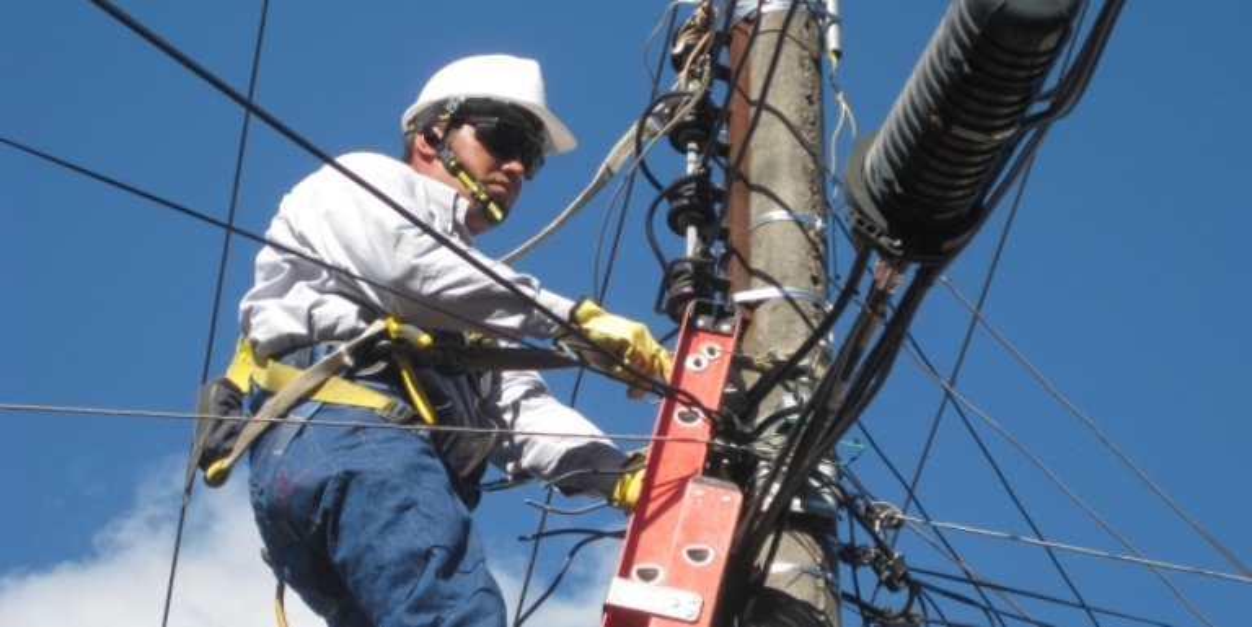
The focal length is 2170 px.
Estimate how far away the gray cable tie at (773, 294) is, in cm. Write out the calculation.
Edge pixels: (733, 294), (824, 297)
Physical size ≈ 24.2 cm
Apparent size = √((824 − 733)² + (297 − 294)²) = 91 px
Distance from the camera = focal length × physical size ÷ apparent size = 2170 × 24.2 ÷ 91 = 577.1 cm
